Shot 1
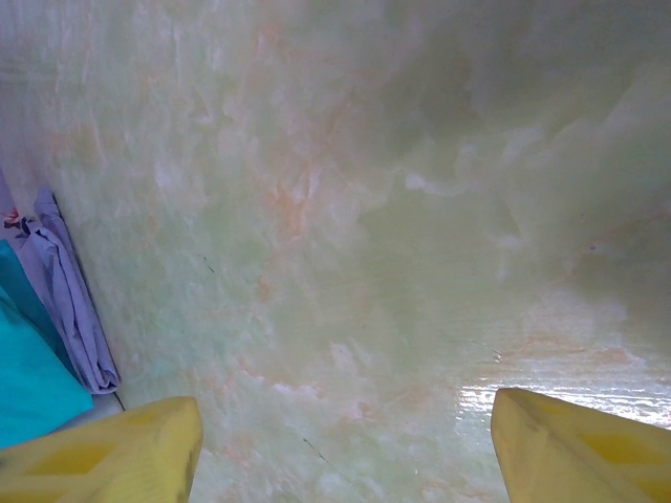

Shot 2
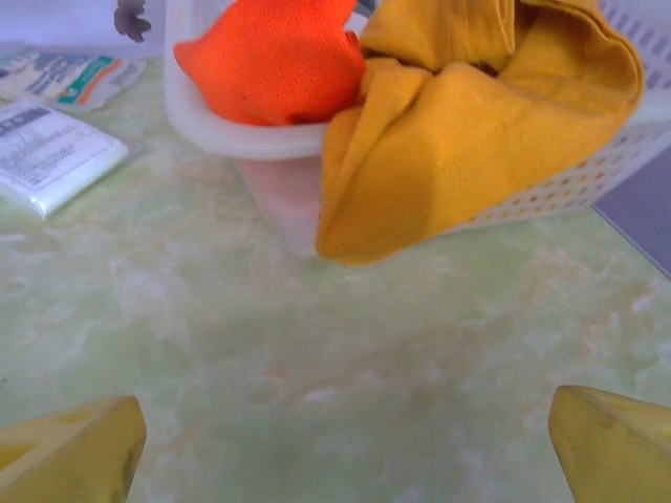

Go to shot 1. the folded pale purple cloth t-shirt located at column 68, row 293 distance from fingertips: 42.9 cm.
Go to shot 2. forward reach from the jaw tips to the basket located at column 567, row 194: 15.8 cm.
